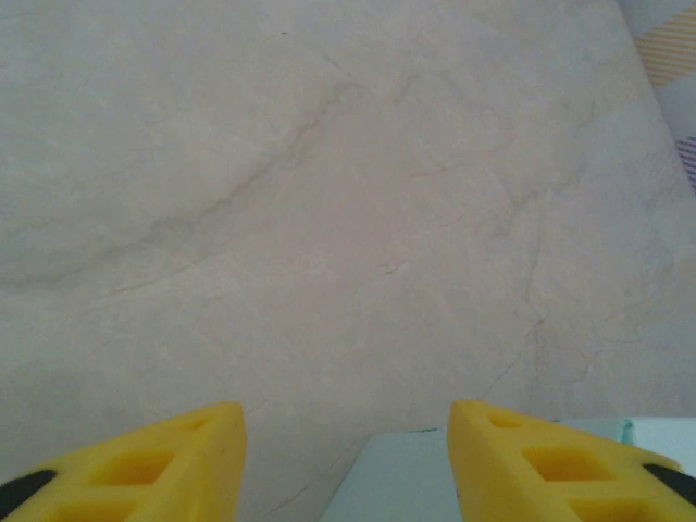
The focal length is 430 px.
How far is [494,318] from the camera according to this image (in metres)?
0.246

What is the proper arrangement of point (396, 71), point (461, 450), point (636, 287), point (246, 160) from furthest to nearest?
point (636, 287), point (396, 71), point (246, 160), point (461, 450)

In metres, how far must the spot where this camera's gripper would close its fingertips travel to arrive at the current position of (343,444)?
0.084

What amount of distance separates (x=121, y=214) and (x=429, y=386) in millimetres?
150

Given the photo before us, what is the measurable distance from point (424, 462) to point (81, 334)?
0.116m

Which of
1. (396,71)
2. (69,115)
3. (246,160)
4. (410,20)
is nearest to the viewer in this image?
(69,115)

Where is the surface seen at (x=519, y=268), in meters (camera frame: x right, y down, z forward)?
(0.115, 0.004, 0.275)

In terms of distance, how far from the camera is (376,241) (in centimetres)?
20.9

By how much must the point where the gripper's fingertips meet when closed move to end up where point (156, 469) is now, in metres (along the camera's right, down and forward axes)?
(-0.032, -0.001, -0.022)

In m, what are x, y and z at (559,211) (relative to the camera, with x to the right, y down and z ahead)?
(0.169, -0.039, 0.329)

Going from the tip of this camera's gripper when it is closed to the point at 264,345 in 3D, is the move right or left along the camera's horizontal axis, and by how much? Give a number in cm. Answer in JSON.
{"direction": "left", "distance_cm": 3.0}

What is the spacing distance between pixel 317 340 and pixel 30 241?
0.103 m

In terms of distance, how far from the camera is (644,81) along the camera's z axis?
1.912ft

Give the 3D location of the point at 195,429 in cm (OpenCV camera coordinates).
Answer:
(-2.7, 3.0, 7.7)

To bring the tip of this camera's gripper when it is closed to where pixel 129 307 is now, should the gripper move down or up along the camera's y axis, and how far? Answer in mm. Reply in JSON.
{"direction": "up", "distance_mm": 21}

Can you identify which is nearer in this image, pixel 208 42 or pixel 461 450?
pixel 461 450

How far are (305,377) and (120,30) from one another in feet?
0.496

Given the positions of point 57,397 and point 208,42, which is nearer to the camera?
point 57,397

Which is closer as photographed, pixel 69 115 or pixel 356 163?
pixel 69 115

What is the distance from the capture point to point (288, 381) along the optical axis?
16.3 cm

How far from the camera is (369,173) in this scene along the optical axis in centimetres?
21.9

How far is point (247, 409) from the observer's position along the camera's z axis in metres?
0.150

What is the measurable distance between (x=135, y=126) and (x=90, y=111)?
15mm

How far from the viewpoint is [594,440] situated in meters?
0.070

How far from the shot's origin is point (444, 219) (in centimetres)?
24.4

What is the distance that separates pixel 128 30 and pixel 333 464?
0.608 feet

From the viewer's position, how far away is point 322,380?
6.72 inches
